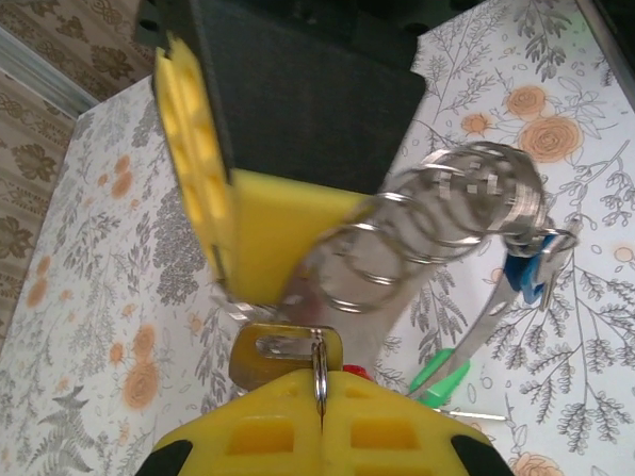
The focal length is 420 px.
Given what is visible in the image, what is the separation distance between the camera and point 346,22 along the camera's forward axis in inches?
3.65

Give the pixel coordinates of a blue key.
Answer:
(520, 277)

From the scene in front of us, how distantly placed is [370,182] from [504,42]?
332mm

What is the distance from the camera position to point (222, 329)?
1.201 feet

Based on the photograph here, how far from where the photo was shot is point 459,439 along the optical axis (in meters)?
0.063

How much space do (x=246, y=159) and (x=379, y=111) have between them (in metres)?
0.034

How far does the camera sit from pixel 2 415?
0.467 metres

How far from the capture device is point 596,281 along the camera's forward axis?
0.806 feet

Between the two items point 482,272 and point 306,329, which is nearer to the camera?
point 306,329

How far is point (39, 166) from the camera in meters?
0.678

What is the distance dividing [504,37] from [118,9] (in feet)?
1.821

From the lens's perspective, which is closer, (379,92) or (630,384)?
(379,92)

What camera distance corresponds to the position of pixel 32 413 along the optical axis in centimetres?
44.3

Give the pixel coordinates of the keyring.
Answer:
(571, 235)

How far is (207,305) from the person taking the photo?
1.269 ft

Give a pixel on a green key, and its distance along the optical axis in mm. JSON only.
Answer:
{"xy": [456, 377], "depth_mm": 252}

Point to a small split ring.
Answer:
[320, 359]

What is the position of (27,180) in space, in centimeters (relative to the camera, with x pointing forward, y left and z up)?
(65.3, 46.4, 9.2)

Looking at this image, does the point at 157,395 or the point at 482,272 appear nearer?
the point at 482,272

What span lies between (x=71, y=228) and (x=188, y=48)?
58.0 centimetres

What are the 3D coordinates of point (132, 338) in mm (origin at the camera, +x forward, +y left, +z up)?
(417, 188, -102)
